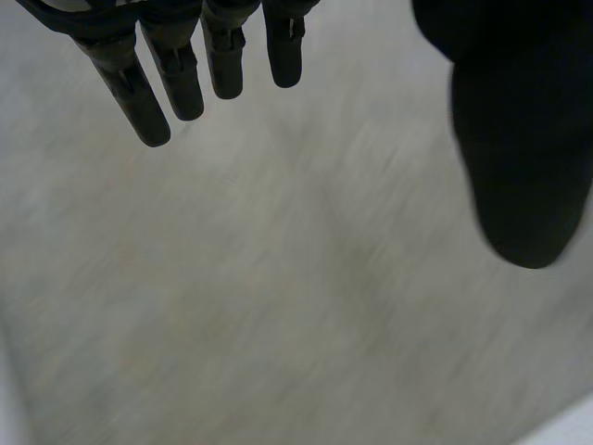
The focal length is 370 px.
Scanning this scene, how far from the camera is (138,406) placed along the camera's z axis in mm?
574

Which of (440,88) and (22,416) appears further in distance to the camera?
(440,88)

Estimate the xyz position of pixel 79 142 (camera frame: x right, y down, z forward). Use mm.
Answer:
(-395, -151, 653)

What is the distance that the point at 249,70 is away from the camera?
732mm

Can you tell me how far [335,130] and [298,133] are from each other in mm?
76

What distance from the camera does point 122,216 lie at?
0.64 metres

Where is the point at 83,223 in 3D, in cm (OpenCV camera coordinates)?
(-36.8, -0.3, 62.3)

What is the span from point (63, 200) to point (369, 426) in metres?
0.65

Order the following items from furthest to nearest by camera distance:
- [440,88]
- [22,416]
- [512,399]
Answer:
[440,88] > [512,399] > [22,416]

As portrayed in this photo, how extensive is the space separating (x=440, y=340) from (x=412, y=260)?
0.15 m

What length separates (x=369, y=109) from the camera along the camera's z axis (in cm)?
75.0

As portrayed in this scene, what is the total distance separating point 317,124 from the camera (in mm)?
726

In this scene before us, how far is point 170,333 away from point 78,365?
0.15 meters

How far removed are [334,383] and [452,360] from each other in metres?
0.22

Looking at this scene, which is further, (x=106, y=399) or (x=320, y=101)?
(x=320, y=101)

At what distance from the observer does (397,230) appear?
70.0cm

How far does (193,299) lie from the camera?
62.0 cm

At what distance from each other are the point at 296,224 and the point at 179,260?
21.6cm

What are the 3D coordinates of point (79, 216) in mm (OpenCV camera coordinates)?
(-377, -16, 625)

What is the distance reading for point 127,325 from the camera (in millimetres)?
597

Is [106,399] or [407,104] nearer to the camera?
[106,399]

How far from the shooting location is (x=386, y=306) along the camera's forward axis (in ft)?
2.18

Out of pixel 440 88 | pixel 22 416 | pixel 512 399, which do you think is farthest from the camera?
pixel 440 88
